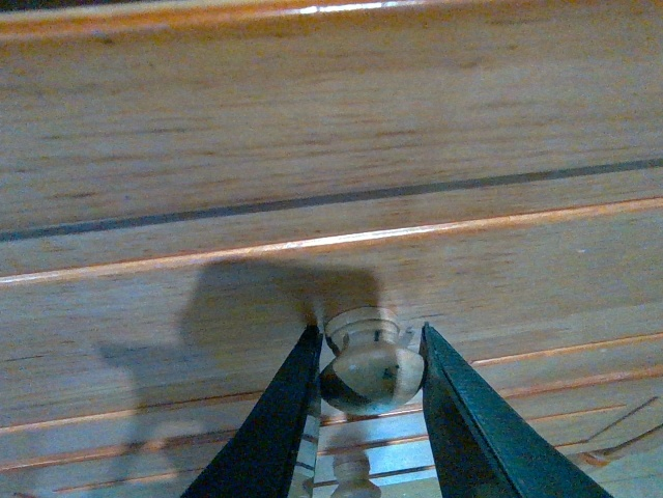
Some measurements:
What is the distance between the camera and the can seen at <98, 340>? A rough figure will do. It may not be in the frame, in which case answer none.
none
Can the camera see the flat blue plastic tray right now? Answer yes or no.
no
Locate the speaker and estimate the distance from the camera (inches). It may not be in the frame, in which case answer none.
none
